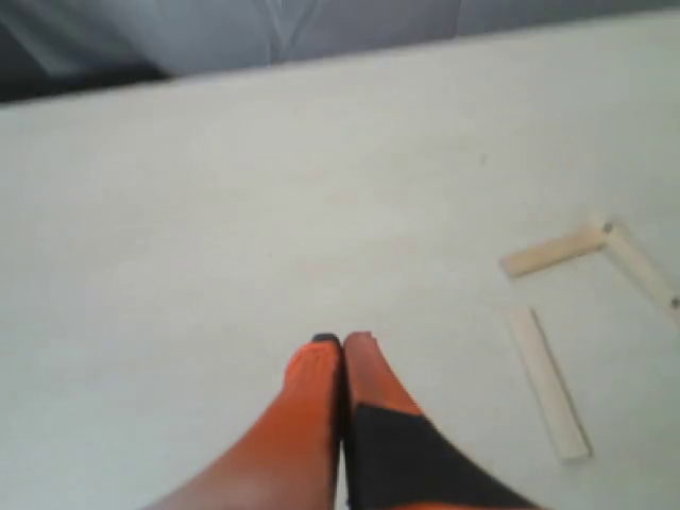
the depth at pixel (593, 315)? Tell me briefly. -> Approximately 39.3 centimetres.
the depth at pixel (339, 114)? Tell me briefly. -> Approximately 54.5 centimetres.
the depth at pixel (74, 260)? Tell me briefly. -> Approximately 43.7 centimetres.
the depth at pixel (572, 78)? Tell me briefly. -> Approximately 57.3 centimetres.
